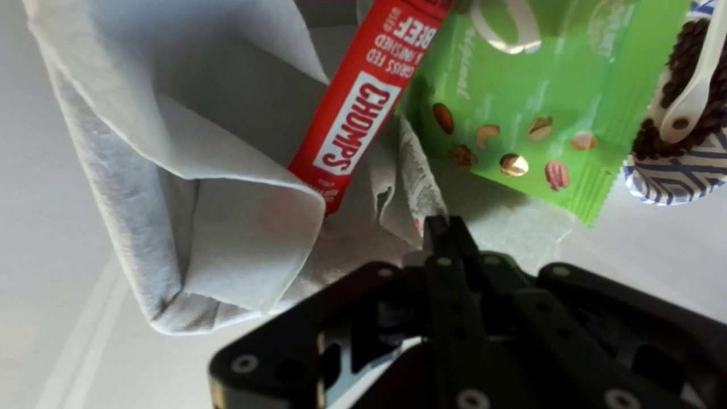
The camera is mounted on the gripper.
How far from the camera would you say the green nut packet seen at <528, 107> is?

Its depth is about 0.159 meters.

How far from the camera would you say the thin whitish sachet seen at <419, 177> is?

Its depth is about 0.175 meters.

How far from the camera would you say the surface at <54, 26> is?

Its depth is about 0.109 meters.

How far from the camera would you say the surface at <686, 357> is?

Its depth is about 0.094 meters.

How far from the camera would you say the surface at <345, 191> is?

Its depth is about 0.197 meters.

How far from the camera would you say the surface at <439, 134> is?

Its depth is about 0.190 meters.

